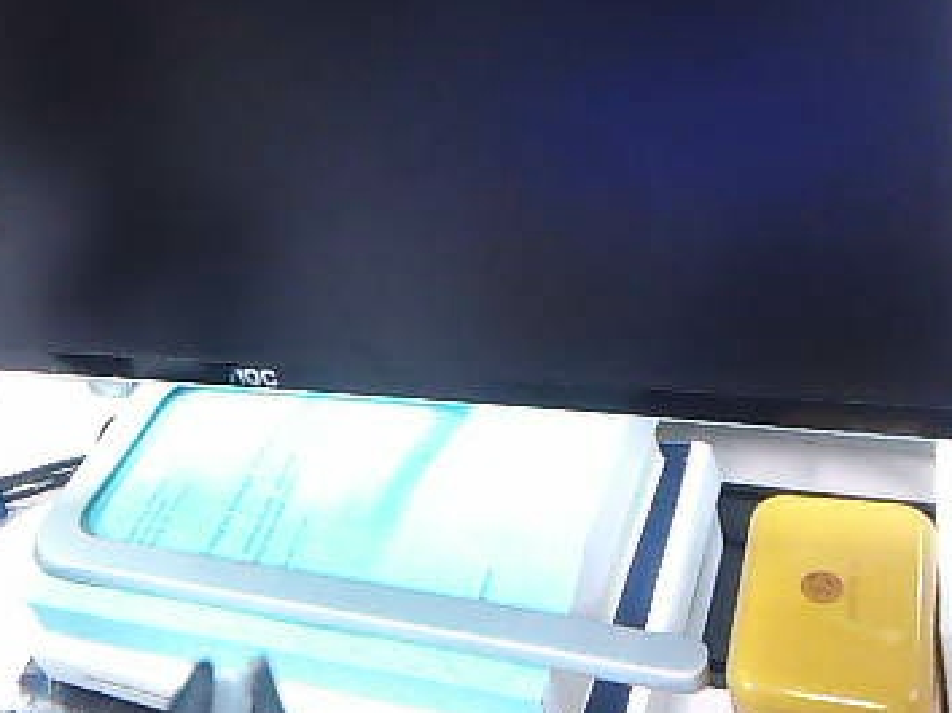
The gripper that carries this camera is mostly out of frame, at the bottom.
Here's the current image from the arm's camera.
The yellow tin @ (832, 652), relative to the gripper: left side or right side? right
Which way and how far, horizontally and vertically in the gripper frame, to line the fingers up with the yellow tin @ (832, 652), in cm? right 15.8 cm, down 23.9 cm
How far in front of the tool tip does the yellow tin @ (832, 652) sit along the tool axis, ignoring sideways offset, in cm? 19.7 cm
